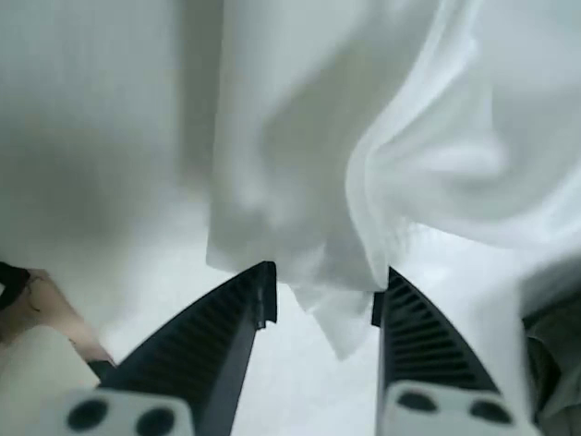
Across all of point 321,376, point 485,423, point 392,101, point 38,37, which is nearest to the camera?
point 485,423

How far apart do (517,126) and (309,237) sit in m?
0.08

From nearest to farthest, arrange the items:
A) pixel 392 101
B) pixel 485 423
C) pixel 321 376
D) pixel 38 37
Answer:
pixel 485 423 < pixel 38 37 < pixel 392 101 < pixel 321 376

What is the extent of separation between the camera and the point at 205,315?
0.11 m

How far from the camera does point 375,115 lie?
0.13 meters

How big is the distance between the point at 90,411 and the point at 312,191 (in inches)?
3.47

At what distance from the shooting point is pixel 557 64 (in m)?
0.14

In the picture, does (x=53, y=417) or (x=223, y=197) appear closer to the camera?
(x=53, y=417)

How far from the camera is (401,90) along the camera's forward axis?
5.14 inches

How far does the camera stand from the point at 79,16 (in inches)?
4.36

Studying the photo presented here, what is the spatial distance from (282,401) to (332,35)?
13.3 cm

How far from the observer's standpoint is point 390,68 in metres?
0.13

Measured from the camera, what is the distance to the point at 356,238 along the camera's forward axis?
0.460ft

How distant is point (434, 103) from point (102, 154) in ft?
0.34

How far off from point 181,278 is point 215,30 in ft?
0.25

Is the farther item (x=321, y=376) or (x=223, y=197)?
(x=321, y=376)

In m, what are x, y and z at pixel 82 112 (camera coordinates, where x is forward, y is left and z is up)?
(0.118, 0.058, 0.030)

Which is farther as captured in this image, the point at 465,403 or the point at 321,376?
the point at 321,376

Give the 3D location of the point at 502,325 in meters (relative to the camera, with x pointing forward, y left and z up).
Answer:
(0.172, -0.088, -0.045)

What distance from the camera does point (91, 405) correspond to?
7.4 centimetres

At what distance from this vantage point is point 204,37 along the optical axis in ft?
0.39

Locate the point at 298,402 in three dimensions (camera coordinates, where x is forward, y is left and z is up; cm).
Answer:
(16.5, -0.3, -7.3)

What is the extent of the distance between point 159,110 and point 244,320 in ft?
0.21
